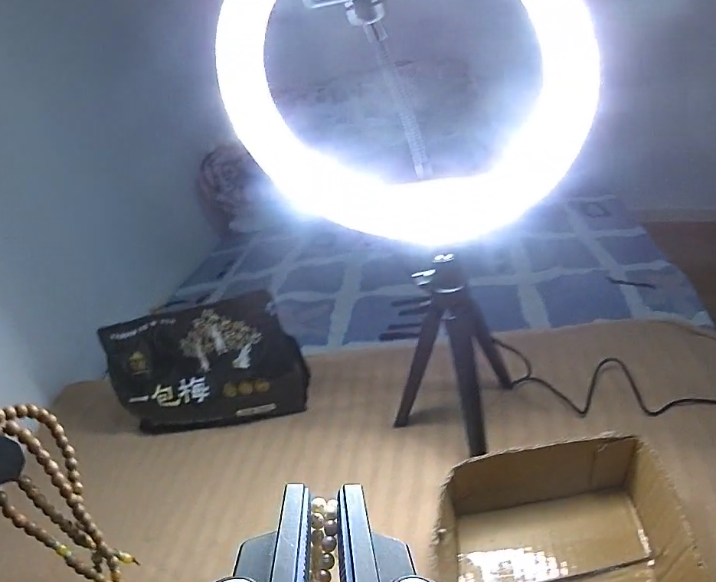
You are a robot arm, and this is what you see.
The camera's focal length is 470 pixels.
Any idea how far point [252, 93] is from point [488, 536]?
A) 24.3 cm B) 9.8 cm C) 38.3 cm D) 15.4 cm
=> C
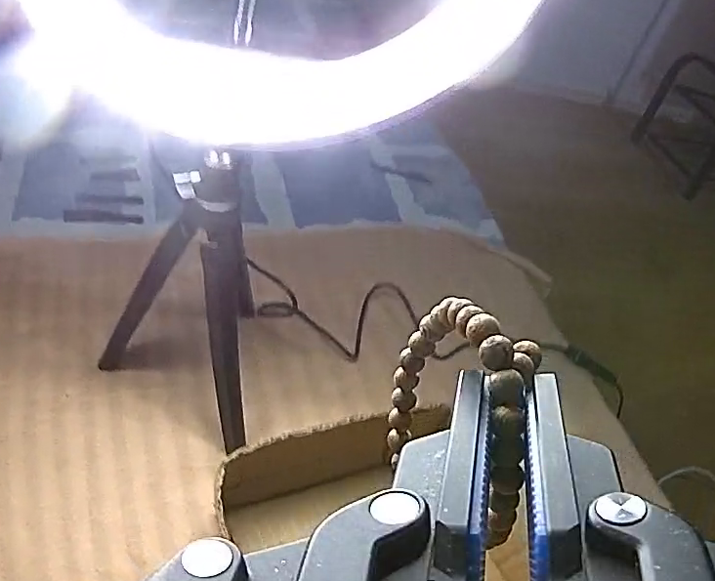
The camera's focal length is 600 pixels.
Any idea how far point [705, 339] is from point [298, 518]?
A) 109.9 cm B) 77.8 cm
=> A
